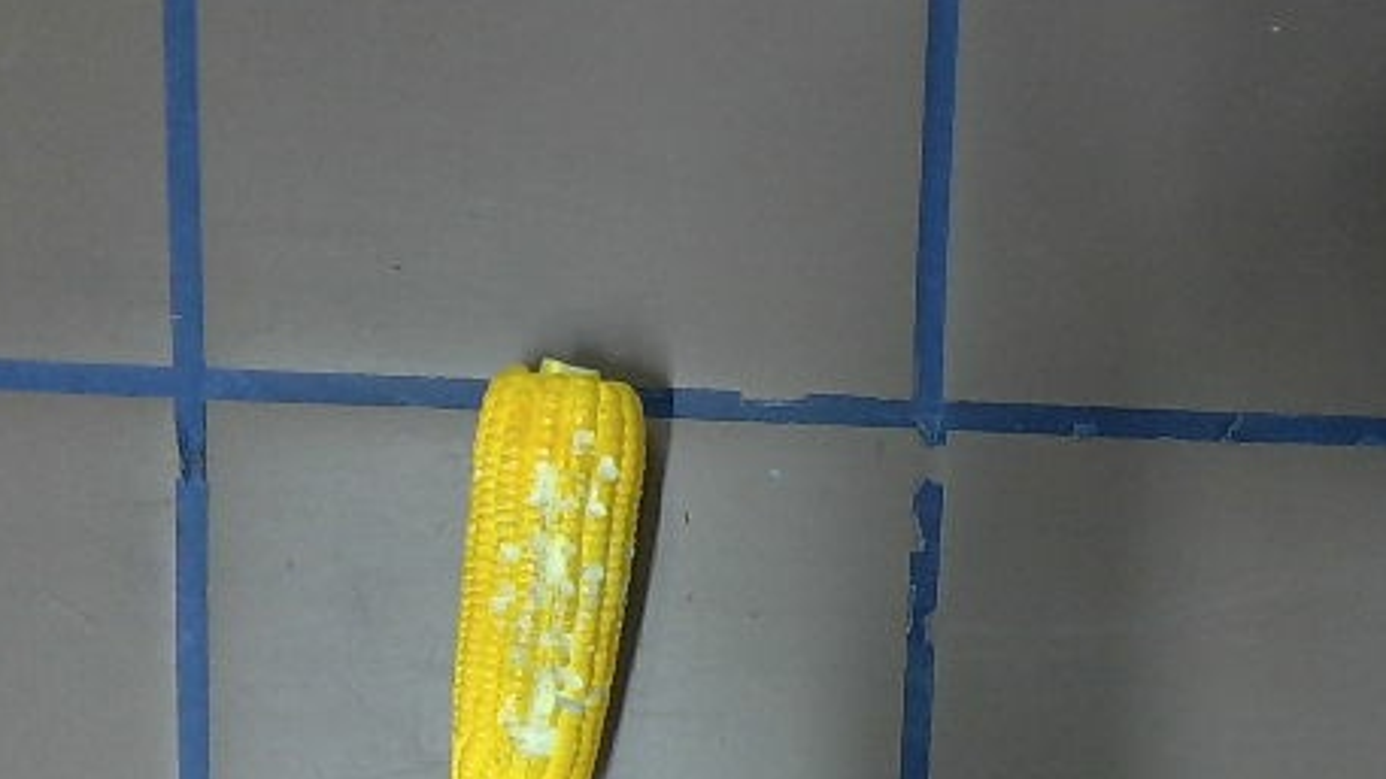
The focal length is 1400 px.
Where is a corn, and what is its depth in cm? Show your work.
Position in the image: (559, 437)
Edges: (459, 642), (616, 657)
Size in pixels = sqrt((616 - 459)^2 + (657 - 642)^2) = 158 px
Actual size: about 4.8 cm
Distance = focal length * actual size / size in pixels = 1400 * 4.8 / 158 = 42.5 cm
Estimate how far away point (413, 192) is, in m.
0.449
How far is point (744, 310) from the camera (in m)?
0.462
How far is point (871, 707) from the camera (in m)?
0.481
